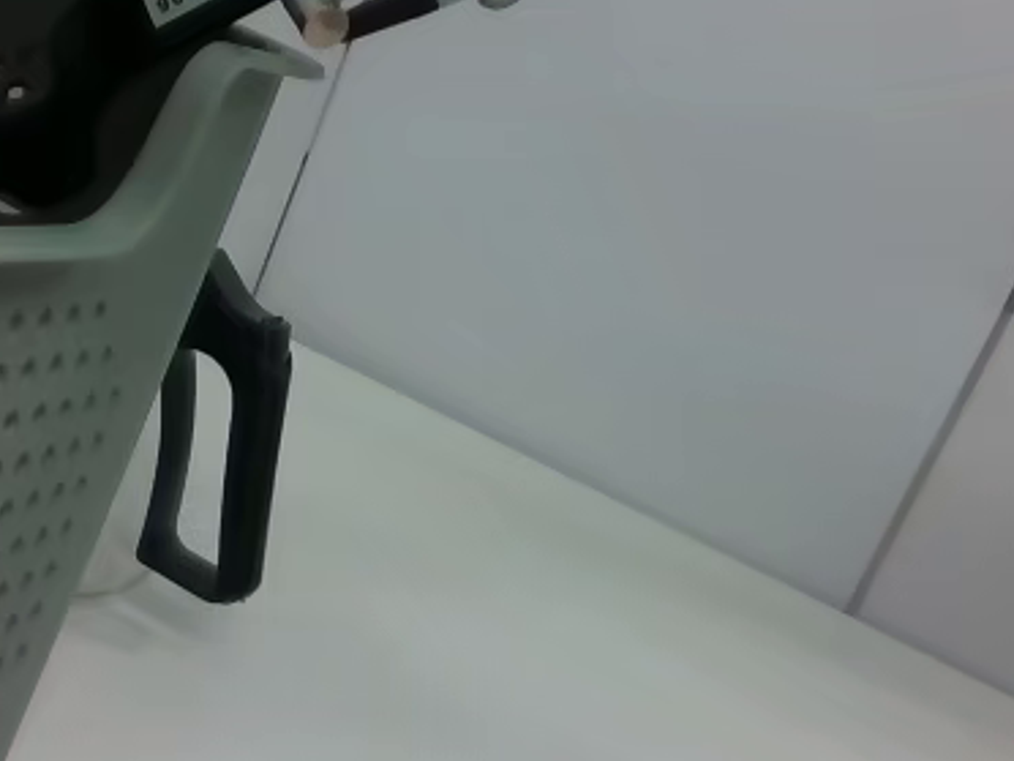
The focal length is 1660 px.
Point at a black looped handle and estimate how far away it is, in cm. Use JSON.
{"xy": [233, 328], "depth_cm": 49.7}
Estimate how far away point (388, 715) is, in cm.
54.6
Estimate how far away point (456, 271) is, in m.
0.97
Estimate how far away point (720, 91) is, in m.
0.90
